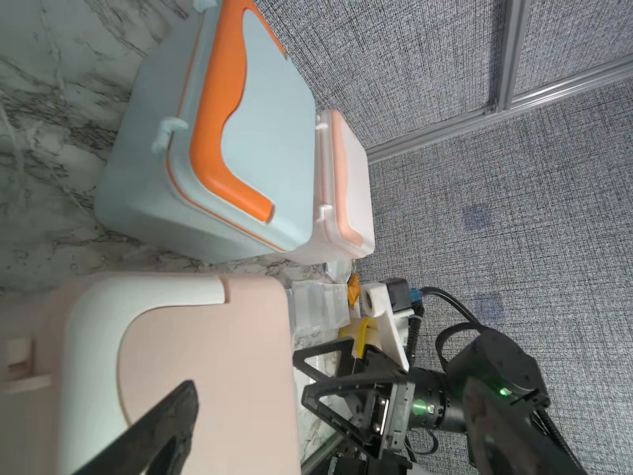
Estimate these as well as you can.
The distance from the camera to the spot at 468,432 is 8.7cm.
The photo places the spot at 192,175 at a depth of 18.2cm.
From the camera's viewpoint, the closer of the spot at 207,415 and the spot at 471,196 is the spot at 207,415.
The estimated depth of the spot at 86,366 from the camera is 12.4cm.
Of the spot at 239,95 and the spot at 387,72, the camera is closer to the spot at 239,95.
